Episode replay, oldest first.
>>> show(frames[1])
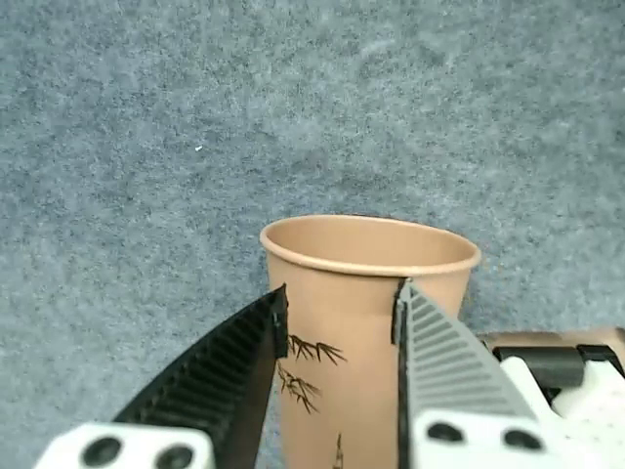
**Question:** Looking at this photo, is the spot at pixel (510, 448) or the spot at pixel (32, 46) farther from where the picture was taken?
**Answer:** the spot at pixel (32, 46)

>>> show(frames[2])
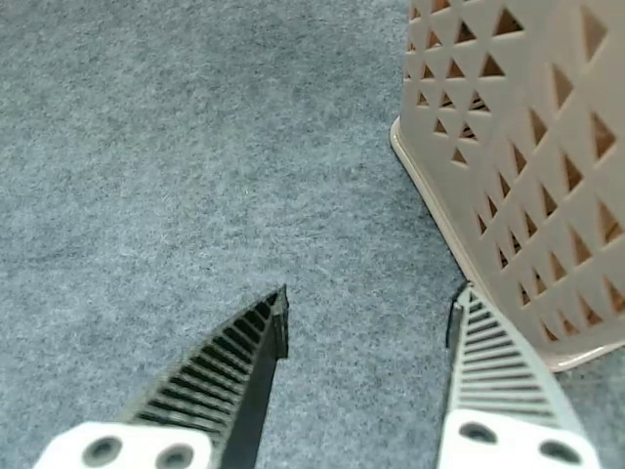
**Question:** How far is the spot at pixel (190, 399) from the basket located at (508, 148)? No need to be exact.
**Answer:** 112mm

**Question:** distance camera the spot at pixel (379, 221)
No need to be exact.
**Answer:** 216mm

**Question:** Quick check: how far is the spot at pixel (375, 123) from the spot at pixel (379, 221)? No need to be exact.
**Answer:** 59mm

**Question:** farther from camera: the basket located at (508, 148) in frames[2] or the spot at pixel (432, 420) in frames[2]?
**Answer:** the spot at pixel (432, 420) in frames[2]

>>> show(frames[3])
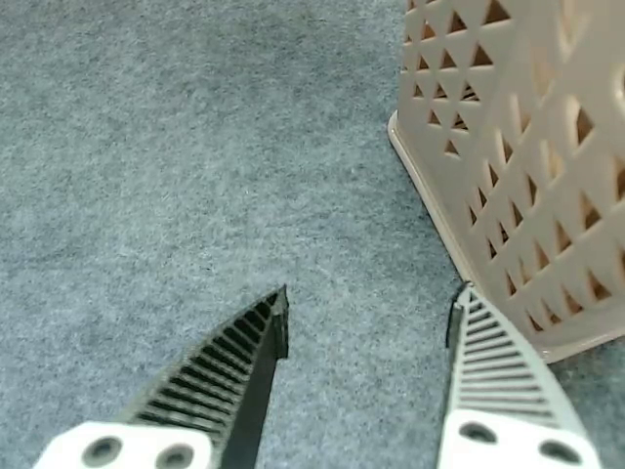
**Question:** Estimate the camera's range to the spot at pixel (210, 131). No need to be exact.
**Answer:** 250mm

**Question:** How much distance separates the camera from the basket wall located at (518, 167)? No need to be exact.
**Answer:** 130mm

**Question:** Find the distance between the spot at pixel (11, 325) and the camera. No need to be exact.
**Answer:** 214mm

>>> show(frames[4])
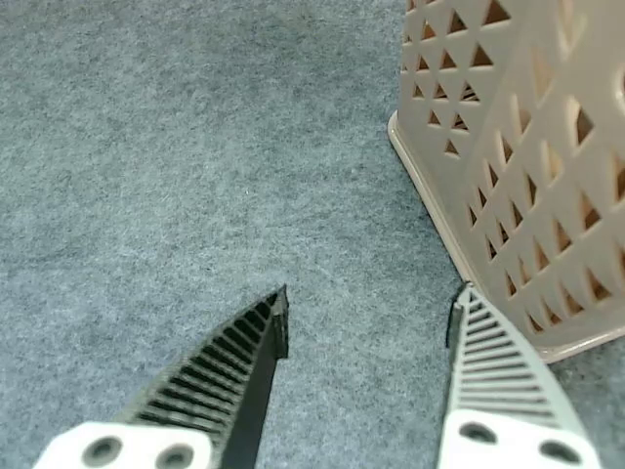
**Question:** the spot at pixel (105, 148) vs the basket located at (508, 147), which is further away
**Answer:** the spot at pixel (105, 148)

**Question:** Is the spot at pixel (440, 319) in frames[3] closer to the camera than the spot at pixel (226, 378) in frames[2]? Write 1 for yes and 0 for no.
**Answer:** 0

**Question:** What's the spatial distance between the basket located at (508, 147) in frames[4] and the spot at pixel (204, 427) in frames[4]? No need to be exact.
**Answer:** 111mm

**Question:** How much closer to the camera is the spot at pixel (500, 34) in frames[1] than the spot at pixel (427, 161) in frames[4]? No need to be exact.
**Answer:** 41mm

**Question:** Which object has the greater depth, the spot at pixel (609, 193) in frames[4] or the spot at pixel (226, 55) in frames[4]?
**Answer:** the spot at pixel (226, 55) in frames[4]

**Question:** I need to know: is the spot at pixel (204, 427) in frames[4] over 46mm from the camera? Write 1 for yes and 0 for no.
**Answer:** 1

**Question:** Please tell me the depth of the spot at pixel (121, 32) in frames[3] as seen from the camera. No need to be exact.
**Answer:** 291mm

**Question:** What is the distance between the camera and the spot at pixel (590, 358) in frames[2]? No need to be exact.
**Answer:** 178mm

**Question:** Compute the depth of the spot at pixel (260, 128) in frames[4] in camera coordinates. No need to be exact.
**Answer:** 247mm

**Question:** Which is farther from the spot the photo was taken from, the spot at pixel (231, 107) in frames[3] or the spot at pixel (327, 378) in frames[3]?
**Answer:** the spot at pixel (231, 107) in frames[3]

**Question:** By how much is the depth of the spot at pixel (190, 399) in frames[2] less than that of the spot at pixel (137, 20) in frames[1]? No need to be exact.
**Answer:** 83mm

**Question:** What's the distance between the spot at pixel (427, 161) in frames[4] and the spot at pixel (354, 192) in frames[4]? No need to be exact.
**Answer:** 41mm

